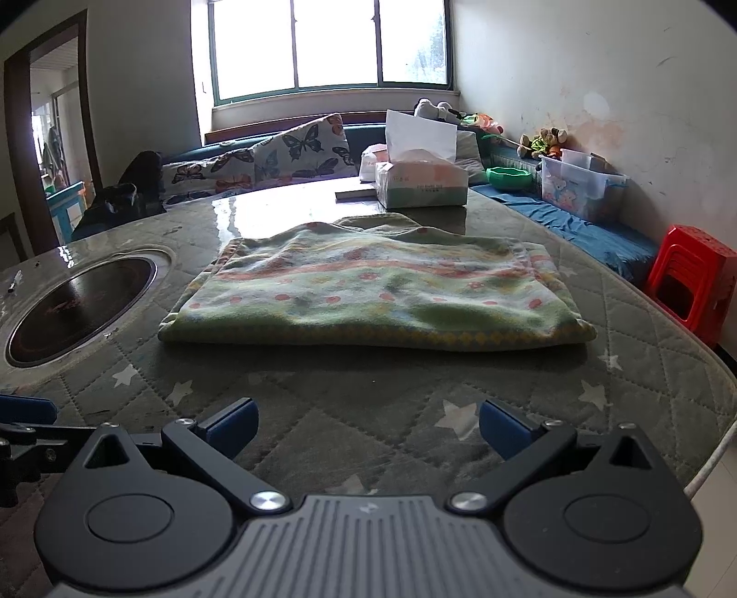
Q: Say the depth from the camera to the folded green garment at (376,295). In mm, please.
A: 231 millimetres.
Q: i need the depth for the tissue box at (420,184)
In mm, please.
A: 447 millimetres.
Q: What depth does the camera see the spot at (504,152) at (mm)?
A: 1957 millimetres.
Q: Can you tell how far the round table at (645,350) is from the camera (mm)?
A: 201 millimetres.
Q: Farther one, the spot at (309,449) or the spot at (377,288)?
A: The spot at (377,288).
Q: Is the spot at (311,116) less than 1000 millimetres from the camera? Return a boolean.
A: False
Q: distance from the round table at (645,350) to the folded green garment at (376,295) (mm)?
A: 216 millimetres.
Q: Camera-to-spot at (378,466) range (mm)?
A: 152 millimetres.
